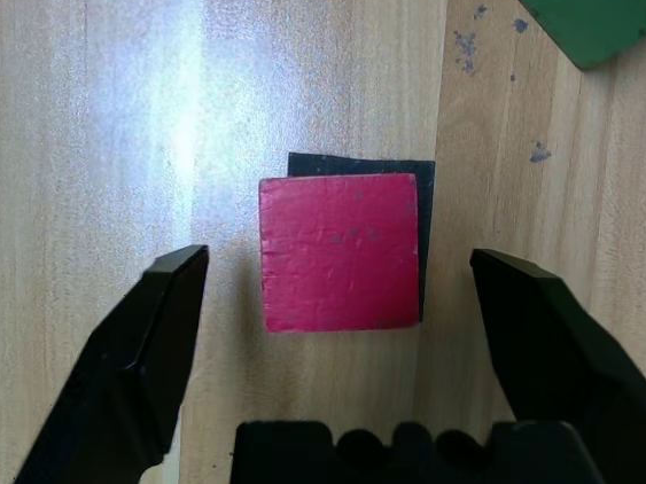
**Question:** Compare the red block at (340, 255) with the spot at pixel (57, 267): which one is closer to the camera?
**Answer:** Should be the red block at (340, 255).

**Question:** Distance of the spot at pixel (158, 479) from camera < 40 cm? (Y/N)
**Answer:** Y

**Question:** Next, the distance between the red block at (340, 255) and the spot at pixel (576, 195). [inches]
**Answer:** About 3.7 in, straight-line.

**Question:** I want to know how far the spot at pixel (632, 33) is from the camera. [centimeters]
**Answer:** Roughly 12.4 cm.

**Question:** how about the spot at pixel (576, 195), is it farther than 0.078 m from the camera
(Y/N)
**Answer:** Y

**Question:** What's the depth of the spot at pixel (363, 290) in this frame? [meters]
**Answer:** That's 0.120 m.

